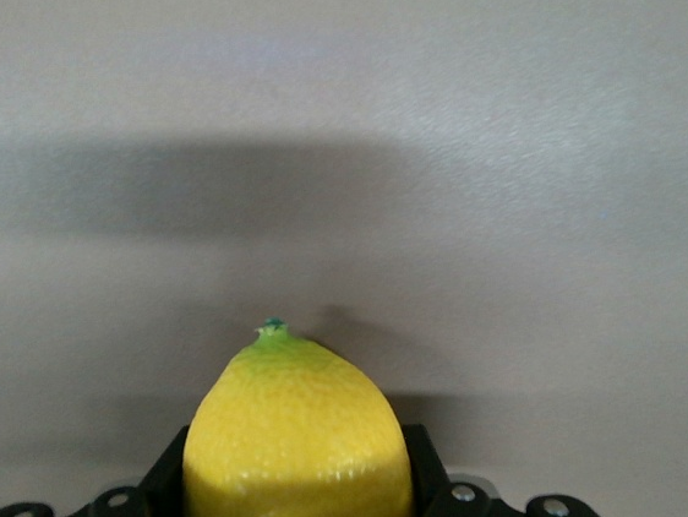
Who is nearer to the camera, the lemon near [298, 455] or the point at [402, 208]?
The lemon near [298, 455]
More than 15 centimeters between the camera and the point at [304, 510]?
No
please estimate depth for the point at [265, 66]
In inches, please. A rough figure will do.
6 inches
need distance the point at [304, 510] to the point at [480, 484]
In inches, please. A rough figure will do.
3 inches
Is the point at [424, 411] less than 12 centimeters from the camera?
No
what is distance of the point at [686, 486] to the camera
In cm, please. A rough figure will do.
17 centimeters
